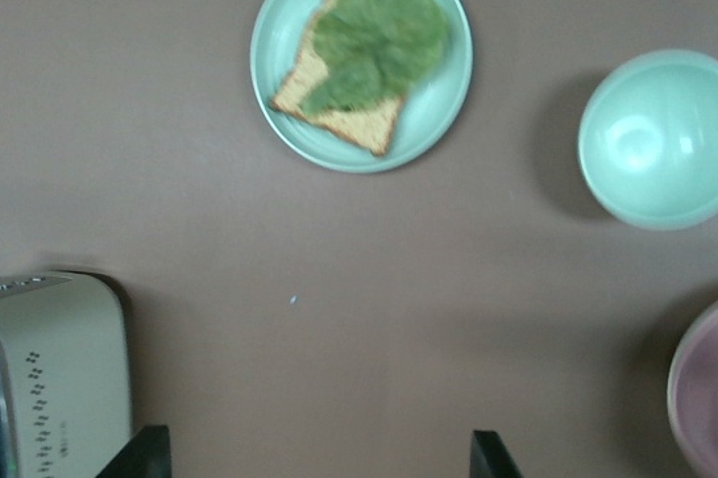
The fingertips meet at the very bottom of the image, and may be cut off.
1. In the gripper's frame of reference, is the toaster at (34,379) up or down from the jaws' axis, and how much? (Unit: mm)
Down 49 mm
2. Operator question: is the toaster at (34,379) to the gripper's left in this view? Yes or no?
Yes
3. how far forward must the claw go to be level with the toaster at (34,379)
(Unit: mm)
Roughly 233 mm
